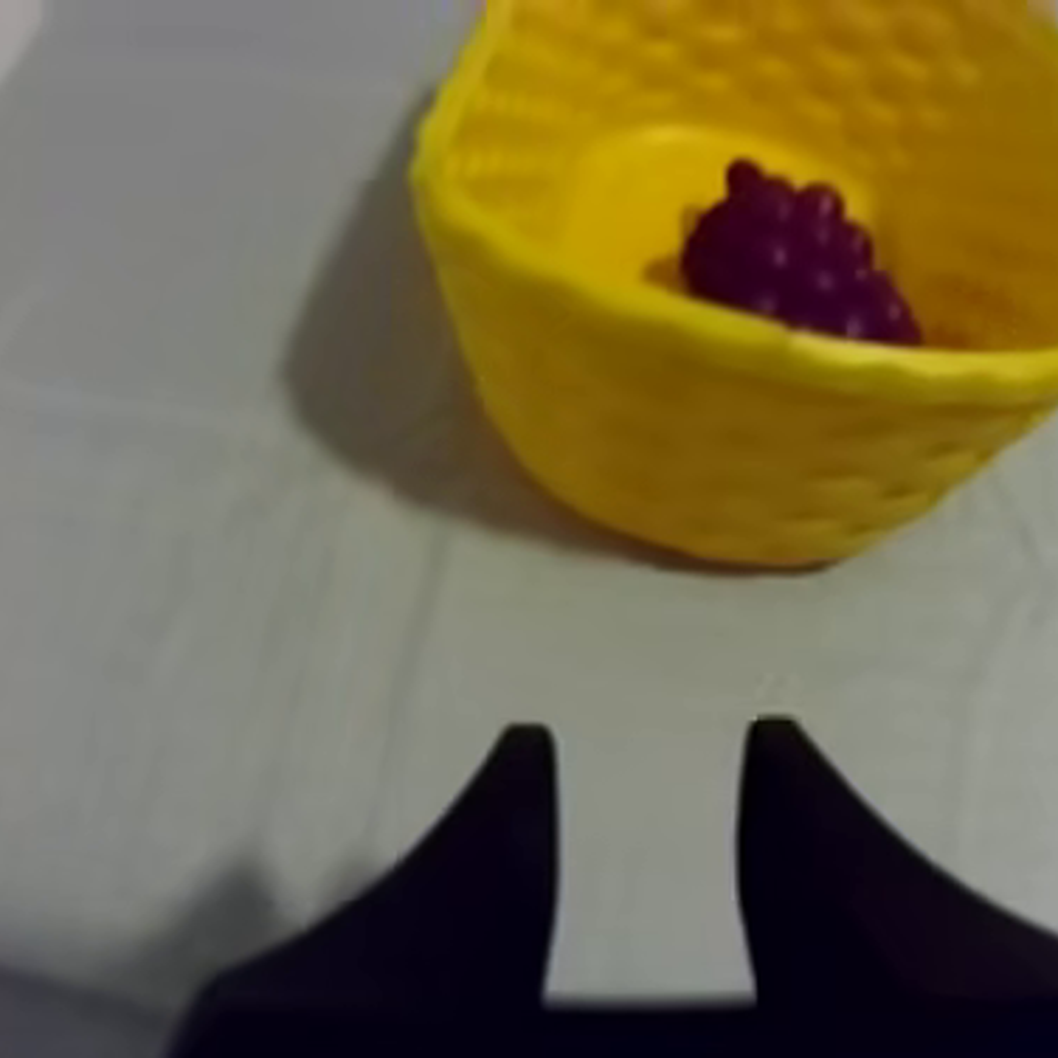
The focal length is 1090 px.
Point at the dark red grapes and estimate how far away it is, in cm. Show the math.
Pixel: (800, 251)
Opposite edges: (695, 220), (896, 284)
Apparent span = √((896 − 695)² + (284 − 220)²) = 211 px
Physical span ≈ 7.1 cm
Depth = focal length × physical span / apparent span = 1090 × 7.1 / 211 = 36.7 cm
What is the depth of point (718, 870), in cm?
28.3
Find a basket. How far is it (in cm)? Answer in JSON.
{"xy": [775, 437], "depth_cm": 26.2}
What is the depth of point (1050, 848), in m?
0.297
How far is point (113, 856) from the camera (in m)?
0.263
